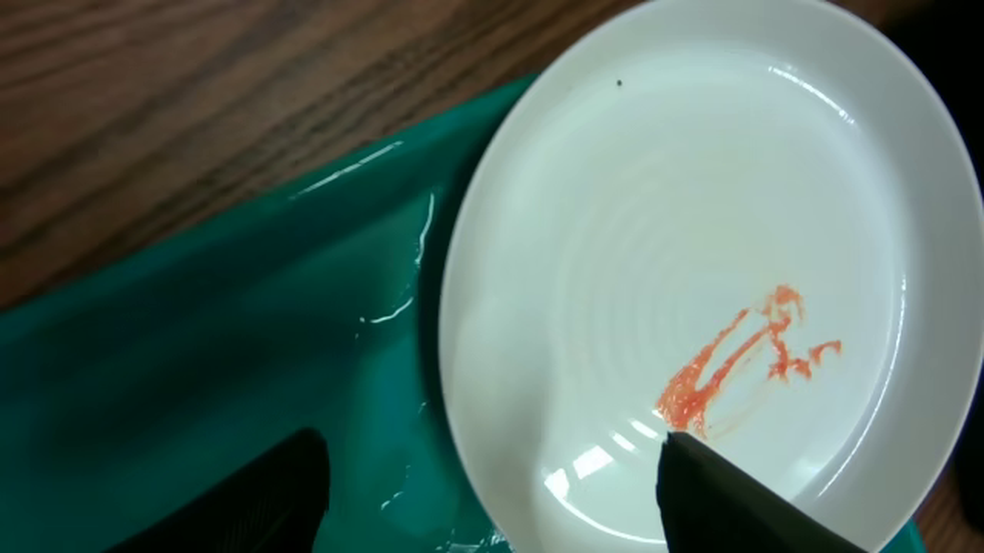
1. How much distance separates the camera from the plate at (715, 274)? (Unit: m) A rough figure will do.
0.17 m
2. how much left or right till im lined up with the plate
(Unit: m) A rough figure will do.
Right 0.08 m
